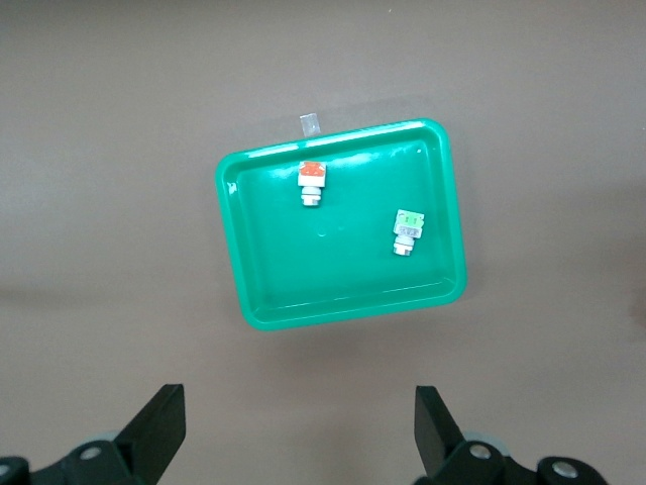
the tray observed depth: 59.3cm
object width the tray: 33.2cm
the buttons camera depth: 54.5cm
